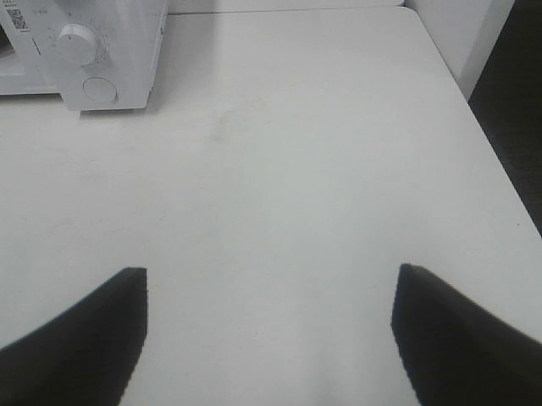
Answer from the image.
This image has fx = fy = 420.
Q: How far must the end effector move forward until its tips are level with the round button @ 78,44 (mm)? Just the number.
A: 346
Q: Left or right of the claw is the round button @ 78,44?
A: left
